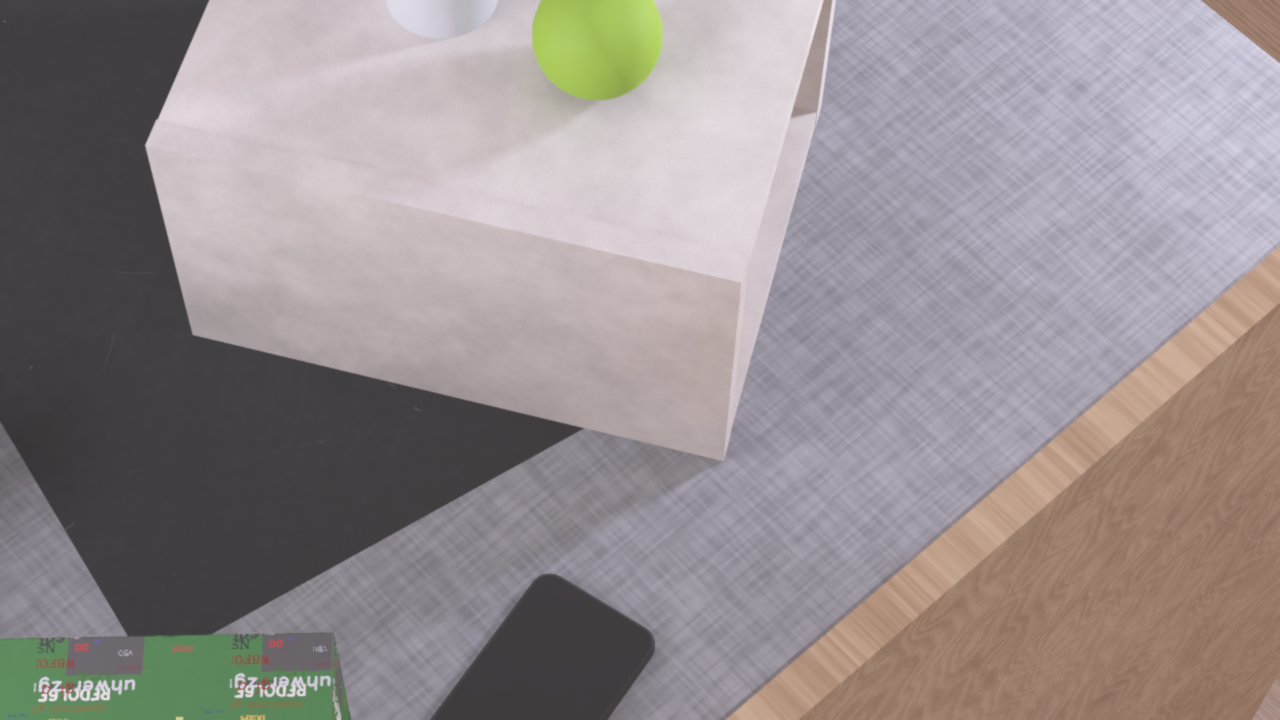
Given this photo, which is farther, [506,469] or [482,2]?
[506,469]

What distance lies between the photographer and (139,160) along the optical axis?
1.557m

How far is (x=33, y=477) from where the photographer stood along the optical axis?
1450 mm

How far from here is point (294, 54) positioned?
1365 mm

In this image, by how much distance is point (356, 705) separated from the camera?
54.57 inches

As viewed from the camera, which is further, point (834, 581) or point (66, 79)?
point (66, 79)

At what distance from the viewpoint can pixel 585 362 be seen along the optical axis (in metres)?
1.408

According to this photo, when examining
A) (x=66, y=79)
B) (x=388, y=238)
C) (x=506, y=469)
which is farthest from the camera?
(x=66, y=79)

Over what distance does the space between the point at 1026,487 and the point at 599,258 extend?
0.279 meters

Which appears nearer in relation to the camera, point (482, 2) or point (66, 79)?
point (482, 2)

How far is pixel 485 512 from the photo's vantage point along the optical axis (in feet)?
4.740

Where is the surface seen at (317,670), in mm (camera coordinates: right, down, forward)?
(-136, 131, 1103)

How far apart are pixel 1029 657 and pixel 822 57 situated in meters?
0.385

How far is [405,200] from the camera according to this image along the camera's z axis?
132.0 cm

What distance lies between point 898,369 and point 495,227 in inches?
11.56

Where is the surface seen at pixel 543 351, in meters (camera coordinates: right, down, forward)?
(-0.052, -0.005, 1.410)

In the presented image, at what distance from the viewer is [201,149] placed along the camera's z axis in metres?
1.333

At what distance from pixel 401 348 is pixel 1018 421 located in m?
0.349

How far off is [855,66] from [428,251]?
36.9cm

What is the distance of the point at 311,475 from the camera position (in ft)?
4.769

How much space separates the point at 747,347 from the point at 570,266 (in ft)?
0.607

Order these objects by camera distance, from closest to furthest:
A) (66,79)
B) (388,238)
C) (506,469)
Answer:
(388,238) → (506,469) → (66,79)

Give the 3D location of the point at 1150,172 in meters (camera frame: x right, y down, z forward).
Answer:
(0.305, -0.112, 1.567)
